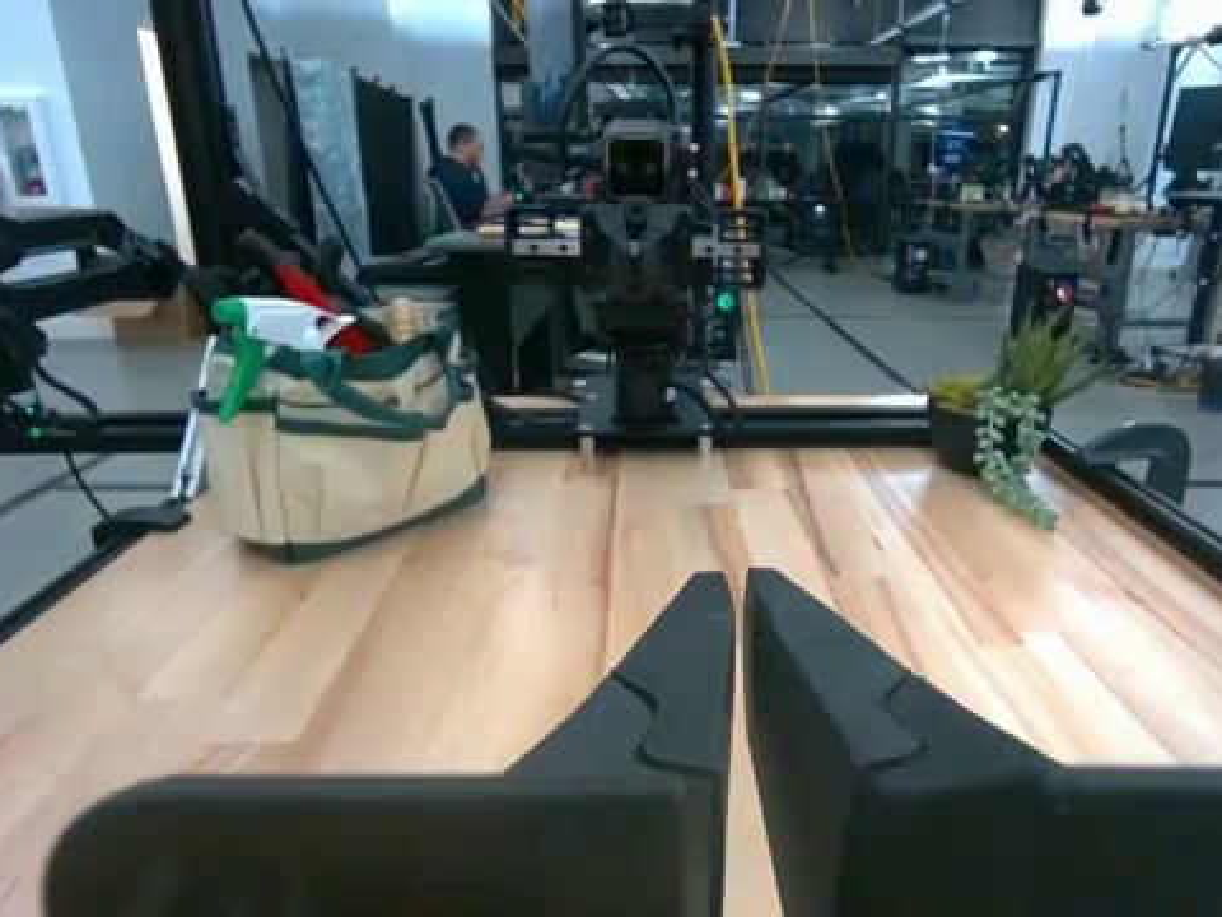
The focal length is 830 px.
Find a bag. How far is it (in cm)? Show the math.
Pixel: (352, 449)
Opposite edges: (207, 462), (478, 403)
Size in the image = √((478 − 207)² + (462 − 403)²) = 277 px
Actual size ≈ 17.8 cm
Distance from the camera = focal length × actual size / size in the image = 830 × 17.8 / 277 = 53.3 cm
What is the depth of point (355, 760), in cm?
36.5
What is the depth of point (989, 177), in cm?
596.2
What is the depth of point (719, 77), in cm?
149.5
